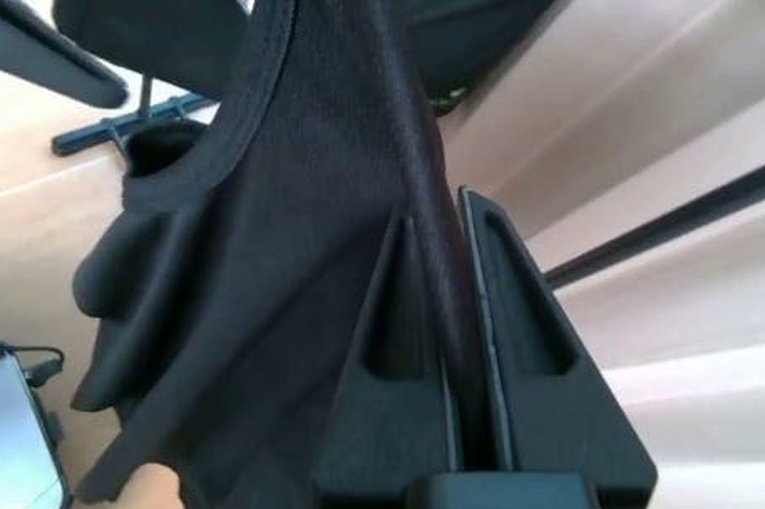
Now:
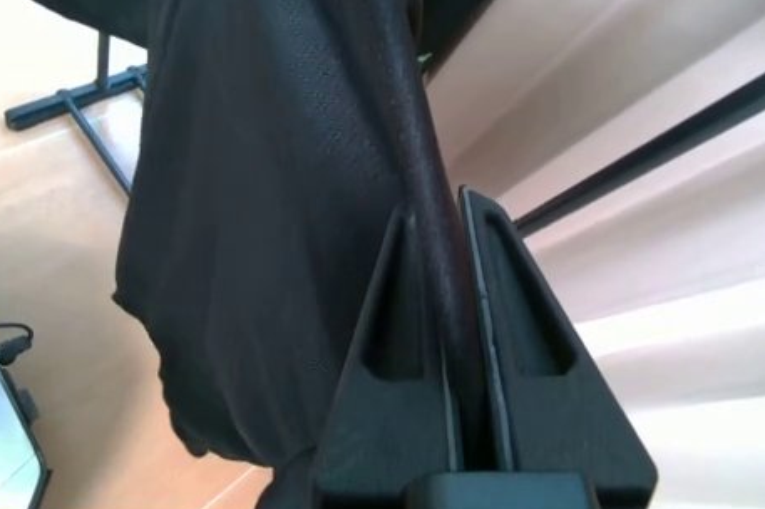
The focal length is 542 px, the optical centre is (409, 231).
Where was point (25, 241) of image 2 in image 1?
[63, 264]
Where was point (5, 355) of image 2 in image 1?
[37, 378]
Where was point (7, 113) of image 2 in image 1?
[54, 139]
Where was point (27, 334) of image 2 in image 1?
[59, 357]
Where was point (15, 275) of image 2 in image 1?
[51, 297]
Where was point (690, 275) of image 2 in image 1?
[727, 329]
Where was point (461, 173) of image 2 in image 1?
hidden
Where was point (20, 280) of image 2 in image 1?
[56, 302]
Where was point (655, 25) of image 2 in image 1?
[693, 76]
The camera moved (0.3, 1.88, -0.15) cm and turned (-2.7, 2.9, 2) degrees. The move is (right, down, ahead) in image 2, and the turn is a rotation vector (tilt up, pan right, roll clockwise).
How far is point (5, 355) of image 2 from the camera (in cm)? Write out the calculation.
Same point in image 1: (37, 378)
Lens distortion: small
With the camera's turn undone = (37, 378) rotated by (2.7, -2.9, -2) degrees = (5, 369)
Disparity in y = 369 - 355 = 14 px
Pixels from centre = 369 - 231 = 138 px
Depth = (focal length · move down - pixels from centre · move ahead) / disparity = (542 · 1.88 - 138 · (-0.15)) / 14 = (1018.96 - (-20.7)) / 14 = 1039.66 / 14 = 74.3 cm
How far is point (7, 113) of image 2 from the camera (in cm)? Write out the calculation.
Same point in image 1: (54, 139)
Lens distortion: small
With the camera's turn undone = (54, 139) rotated by (2.7, -2.9, -2) degrees = (6, 122)
Disparity in y = 122 - 113 = 9 px, too small to triangulate
Depth by eye ≈ 99.4 cm
